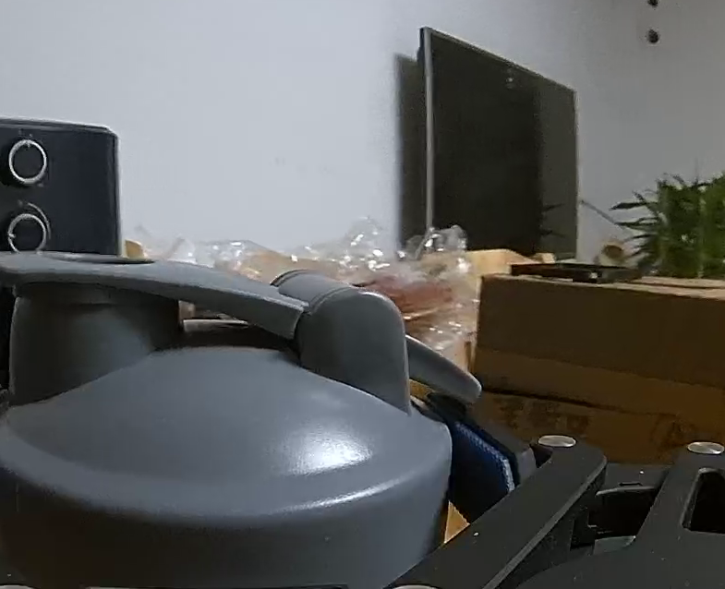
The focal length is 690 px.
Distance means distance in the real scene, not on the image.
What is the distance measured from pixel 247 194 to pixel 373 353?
1203mm

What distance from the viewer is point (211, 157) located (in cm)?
120.4

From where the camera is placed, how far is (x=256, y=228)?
1307 millimetres

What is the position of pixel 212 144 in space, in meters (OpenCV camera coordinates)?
(-0.267, -0.272, 1.205)

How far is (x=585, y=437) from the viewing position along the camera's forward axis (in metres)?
0.501

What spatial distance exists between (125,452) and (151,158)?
1.092 m

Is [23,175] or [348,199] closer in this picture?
[23,175]

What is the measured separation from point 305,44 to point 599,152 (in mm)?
1758

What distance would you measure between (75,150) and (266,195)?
79.7 centimetres

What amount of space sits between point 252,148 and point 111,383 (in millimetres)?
1223

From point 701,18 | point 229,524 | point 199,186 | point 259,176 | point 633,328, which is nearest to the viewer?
point 229,524

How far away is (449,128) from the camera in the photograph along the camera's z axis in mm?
1643

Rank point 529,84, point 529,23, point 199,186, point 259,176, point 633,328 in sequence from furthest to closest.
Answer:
point 529,23, point 529,84, point 259,176, point 199,186, point 633,328

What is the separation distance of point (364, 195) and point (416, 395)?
1451 mm

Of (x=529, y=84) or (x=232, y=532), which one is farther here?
(x=529, y=84)

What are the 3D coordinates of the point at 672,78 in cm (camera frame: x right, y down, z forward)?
(157.1, -99.9, 302.2)

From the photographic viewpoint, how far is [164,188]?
1131 mm

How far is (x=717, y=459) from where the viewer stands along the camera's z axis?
0.100 metres

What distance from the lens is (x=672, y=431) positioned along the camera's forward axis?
45.3cm

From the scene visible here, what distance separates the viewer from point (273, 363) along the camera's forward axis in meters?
0.109

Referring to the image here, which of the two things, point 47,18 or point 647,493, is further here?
point 47,18

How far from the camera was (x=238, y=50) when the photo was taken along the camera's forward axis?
4.028ft

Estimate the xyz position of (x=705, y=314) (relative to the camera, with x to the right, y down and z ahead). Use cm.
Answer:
(23.6, 1.7, 42.9)
